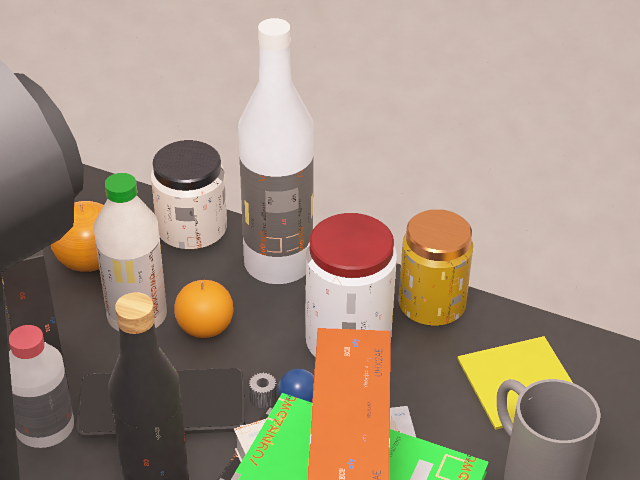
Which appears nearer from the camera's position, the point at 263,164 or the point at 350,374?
the point at 350,374

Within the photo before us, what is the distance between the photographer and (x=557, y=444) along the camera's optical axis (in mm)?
1068

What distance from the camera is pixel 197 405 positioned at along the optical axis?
1215 mm

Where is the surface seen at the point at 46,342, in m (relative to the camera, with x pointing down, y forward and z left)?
(0.097, 1.187, 0.260)

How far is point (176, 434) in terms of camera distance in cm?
108.6

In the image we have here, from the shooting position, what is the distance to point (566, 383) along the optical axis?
1.12m

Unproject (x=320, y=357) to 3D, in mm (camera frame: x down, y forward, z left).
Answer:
(99, 1049, 0)

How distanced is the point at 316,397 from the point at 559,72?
6.747 ft

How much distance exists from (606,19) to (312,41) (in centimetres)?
73.6

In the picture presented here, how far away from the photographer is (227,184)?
260.9cm

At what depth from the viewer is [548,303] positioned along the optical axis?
2.36 metres

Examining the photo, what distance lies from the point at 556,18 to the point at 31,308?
2.21 metres

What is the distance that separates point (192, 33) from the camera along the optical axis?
3.03 meters

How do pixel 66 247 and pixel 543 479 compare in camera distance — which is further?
pixel 66 247

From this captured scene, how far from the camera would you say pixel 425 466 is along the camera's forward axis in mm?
1091

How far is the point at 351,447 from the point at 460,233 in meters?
0.34

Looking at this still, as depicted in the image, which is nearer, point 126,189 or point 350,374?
point 350,374

